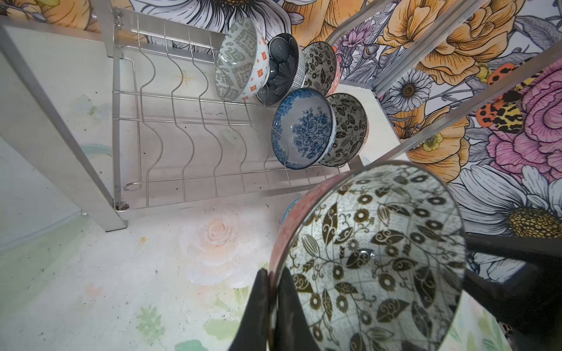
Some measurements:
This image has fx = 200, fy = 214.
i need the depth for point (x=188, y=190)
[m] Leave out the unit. 0.282
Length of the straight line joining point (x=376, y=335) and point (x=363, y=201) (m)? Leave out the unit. 0.078
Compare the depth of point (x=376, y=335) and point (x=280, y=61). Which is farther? point (x=280, y=61)
